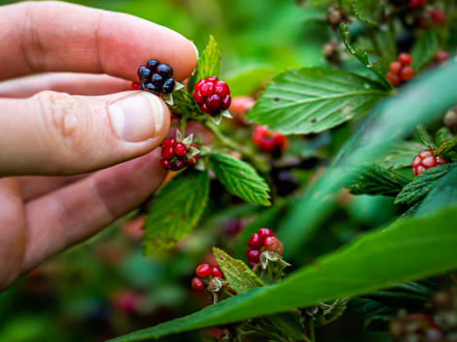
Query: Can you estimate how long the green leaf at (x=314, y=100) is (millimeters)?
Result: 37 mm
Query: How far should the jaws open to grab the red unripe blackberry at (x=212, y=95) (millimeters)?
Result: 10 mm
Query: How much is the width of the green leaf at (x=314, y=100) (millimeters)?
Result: 18 mm
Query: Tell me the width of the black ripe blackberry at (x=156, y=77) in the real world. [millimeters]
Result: 10 mm
